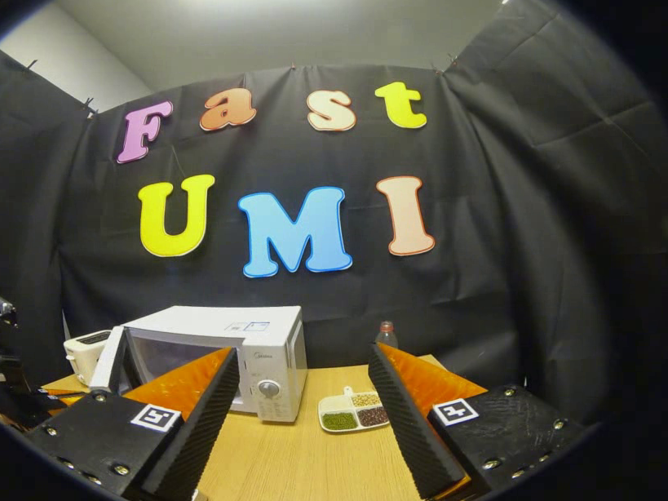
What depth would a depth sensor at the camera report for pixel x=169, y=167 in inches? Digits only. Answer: 31.0
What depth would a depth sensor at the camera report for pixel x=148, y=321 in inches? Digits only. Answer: 19.5
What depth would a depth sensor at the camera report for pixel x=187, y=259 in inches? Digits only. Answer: 30.3
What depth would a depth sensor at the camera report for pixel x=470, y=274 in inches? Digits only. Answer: 32.6
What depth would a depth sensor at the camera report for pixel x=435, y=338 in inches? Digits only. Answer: 31.6
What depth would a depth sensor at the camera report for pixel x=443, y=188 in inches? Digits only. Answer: 34.2
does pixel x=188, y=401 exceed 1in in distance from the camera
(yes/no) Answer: Yes
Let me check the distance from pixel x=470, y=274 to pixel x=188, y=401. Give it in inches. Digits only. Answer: 36.3
